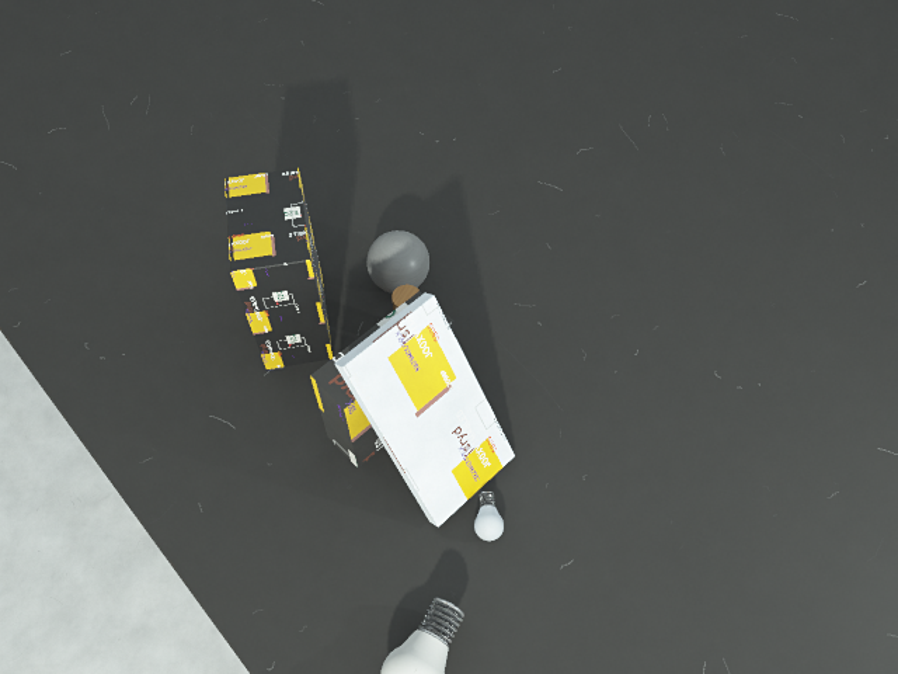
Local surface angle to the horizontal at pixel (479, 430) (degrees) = 55
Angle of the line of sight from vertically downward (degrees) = 32
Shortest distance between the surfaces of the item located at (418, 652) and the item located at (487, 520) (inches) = 2.3
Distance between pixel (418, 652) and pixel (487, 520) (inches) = 4.4
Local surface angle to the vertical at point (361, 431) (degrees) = 0
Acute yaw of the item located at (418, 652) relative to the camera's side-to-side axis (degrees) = 62
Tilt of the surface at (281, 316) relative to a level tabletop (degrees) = 90
